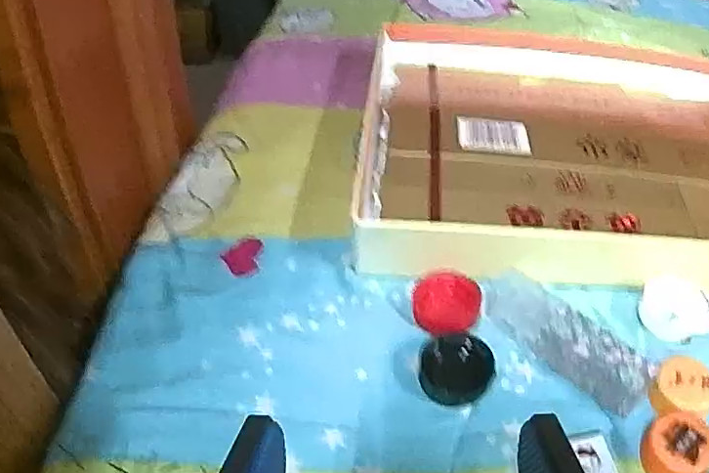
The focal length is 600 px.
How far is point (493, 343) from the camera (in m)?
0.25
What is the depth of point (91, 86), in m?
0.24
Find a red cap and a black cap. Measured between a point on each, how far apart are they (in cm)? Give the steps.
Red cap: at (446, 302), depth ≈ 25.6 cm
Black cap: at (457, 365), depth ≈ 23.1 cm
Offset in the image plane ≈ 2.3 cm
Depth offset = 25.6 - 23.1 = 2.5 cm
Total distance = √(offset in the image plane² + depth offset²) = √(2.3² + 2.5²) = 3.4 cm
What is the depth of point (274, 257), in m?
0.28
